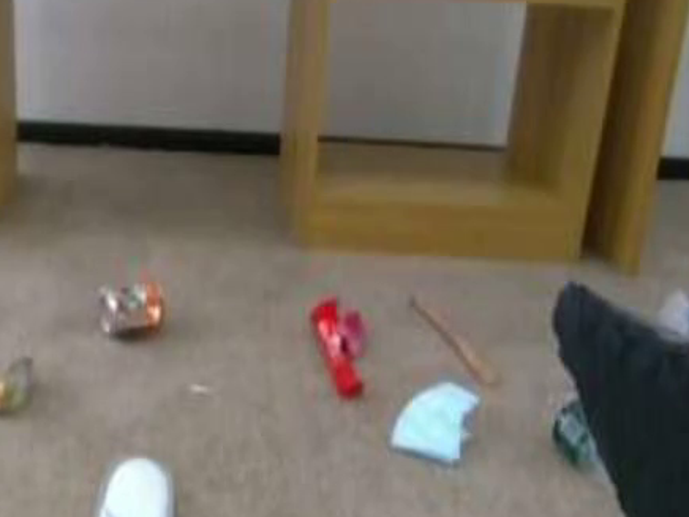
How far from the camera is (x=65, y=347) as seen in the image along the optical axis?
3.627 feet

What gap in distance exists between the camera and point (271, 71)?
208.2 cm

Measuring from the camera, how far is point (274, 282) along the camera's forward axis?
4.635ft

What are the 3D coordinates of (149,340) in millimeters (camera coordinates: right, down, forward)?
(-312, 97, 1165)

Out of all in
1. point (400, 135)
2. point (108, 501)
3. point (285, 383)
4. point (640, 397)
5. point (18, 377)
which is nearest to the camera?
point (640, 397)

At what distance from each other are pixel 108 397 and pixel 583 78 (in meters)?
1.106

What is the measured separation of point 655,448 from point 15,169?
6.026 feet

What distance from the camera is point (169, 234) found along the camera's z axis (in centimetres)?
155.2

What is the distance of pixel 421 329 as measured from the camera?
133.7 centimetres

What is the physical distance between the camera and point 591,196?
1.778 metres

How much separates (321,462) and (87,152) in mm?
1266

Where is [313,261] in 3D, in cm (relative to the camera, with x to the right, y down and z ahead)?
(-6.9, 0.5, 152.5)

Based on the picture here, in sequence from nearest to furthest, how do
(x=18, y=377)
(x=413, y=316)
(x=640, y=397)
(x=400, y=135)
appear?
(x=640, y=397) → (x=18, y=377) → (x=413, y=316) → (x=400, y=135)

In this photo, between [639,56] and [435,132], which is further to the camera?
[435,132]

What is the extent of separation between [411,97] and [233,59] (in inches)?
19.45

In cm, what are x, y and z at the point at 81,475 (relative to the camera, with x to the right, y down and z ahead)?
(-32.0, 19.8, 86.9)

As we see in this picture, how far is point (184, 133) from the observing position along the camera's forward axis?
206.3cm

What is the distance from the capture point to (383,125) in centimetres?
215.8

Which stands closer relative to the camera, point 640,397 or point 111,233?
point 640,397

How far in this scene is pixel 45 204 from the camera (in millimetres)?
1599

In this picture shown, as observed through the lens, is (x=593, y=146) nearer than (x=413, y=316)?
No

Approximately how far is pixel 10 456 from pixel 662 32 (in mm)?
1329

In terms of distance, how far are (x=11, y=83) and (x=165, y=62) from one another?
0.466m
